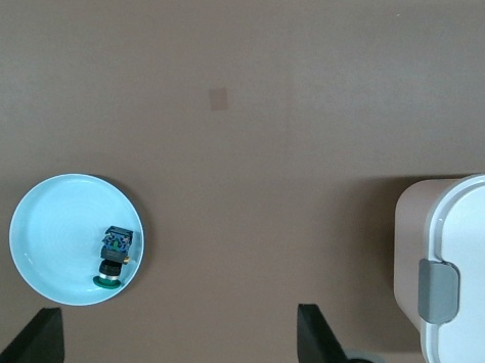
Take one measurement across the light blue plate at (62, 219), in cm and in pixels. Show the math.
Actual span ≈ 18.0 cm
Edge pixels: (30, 285), (122, 194)
Span in pixels = √((122 − 30)² + (285 − 194)²) = 129 px
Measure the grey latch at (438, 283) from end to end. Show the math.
Actual span ≈ 6.3 cm
Edge pixels: (438, 262), (438, 323)
Span in pixels = 323 − 262 = 61 px
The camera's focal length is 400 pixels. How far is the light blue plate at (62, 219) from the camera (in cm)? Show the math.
Distance from the camera = focal length × actual span ÷ span in pixels = 400 × 18.0 ÷ 129 = 55.8 cm
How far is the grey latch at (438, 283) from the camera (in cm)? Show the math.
Distance from the camera = focal length × actual span ÷ span in pixels = 400 × 6.3 ÷ 61 = 41.3 cm
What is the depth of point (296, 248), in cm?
55.4
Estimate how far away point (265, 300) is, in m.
0.562
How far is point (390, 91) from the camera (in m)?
0.533
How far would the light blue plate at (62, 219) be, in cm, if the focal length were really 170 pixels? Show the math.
Distance from the camera = focal length × actual span ÷ span in pixels = 170 × 18.0 ÷ 129 = 23.7 cm
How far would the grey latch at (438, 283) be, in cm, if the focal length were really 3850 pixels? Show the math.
Distance from the camera = focal length × actual span ÷ span in pixels = 3850 × 6.3 ÷ 61 = 397.6 cm
